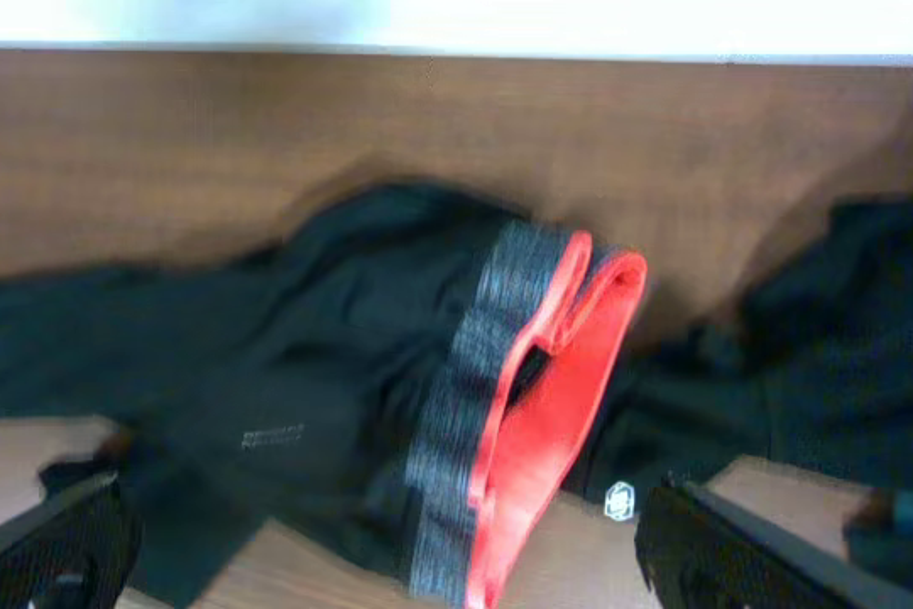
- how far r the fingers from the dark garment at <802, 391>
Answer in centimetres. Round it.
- 29 cm
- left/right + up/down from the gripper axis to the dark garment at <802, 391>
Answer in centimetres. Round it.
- right: 22 cm and down: 9 cm
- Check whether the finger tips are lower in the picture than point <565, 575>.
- no
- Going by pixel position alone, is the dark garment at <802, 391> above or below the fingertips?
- above
